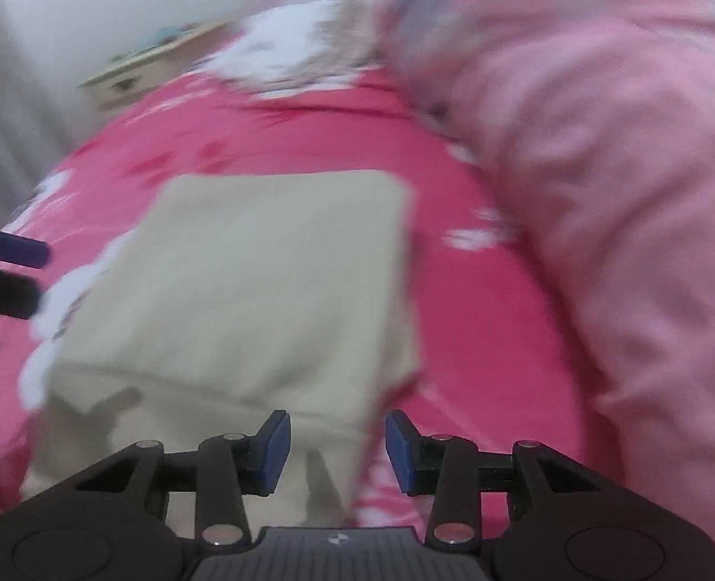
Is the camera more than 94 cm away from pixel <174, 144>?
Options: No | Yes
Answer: No
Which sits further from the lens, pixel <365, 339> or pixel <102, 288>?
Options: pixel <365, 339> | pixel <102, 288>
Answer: pixel <102, 288>
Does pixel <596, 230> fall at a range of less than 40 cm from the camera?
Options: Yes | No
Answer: Yes
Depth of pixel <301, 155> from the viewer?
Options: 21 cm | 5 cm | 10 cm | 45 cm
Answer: 45 cm
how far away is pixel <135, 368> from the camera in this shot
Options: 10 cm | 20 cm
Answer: 20 cm
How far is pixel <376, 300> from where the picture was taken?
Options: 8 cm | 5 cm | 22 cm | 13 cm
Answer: 22 cm
